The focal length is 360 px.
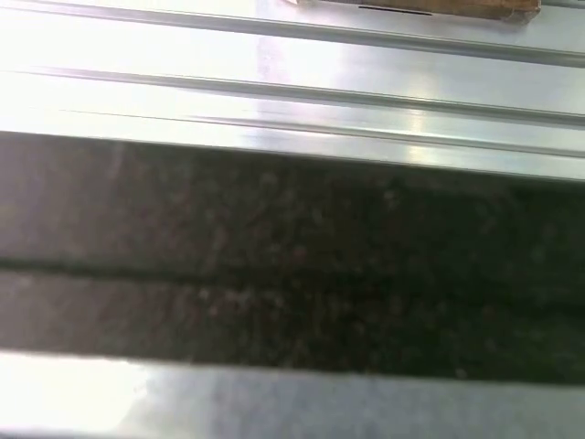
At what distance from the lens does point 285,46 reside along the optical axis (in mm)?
211

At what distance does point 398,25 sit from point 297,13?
0.200 ft

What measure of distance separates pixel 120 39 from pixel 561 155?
26.9 centimetres

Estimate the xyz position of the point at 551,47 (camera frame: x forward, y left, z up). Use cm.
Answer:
(21.8, -15.8, 10.8)

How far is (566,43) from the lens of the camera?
0.718 feet

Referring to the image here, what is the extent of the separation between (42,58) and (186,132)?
0.092m

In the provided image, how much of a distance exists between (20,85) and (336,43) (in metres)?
0.182

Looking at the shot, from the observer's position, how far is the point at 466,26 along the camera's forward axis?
216 mm

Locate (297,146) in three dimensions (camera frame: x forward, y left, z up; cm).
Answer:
(20.6, -0.3, 4.4)

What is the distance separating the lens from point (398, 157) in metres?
0.209

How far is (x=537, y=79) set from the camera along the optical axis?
0.216 meters

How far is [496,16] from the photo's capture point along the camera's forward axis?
21.6 centimetres

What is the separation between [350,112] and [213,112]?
0.259ft

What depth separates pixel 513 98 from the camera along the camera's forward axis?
0.215 metres

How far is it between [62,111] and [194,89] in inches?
2.93

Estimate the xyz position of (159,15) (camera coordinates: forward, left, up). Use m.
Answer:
(0.209, 0.078, 0.122)

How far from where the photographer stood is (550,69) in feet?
0.713

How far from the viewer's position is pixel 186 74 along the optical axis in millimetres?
206
